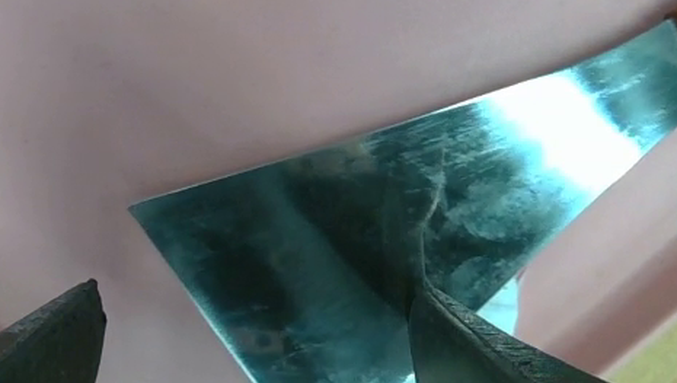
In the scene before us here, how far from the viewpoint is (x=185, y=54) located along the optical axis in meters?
0.15

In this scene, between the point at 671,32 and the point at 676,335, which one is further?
the point at 676,335

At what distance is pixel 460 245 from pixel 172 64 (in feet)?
0.27

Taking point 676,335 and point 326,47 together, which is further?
point 676,335

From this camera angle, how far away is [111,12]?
0.474 ft

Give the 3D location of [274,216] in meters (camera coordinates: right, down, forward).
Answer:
(-0.016, 0.006, 0.151)

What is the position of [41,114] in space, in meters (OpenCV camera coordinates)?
(-0.073, -0.019, 0.147)

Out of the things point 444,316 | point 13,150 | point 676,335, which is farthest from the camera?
point 676,335

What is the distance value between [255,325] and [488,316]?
59 millimetres

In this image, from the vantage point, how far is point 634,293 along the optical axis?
0.537ft

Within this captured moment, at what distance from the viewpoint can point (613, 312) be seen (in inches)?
6.48

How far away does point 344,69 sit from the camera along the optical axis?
0.496 feet

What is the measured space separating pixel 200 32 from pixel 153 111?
0.02 m

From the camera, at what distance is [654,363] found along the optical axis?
0.17 m

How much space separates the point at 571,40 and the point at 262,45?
0.234ft

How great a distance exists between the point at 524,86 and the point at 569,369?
7.0 centimetres

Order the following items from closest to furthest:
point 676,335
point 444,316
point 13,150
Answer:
point 444,316 → point 13,150 → point 676,335

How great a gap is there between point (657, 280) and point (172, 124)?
124mm

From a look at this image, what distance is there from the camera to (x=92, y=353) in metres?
0.13

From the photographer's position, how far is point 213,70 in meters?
0.15

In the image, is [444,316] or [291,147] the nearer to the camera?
[444,316]

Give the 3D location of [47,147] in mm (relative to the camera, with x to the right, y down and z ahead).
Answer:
(-72, -11, 149)

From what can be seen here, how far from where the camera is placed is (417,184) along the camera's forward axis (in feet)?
0.49
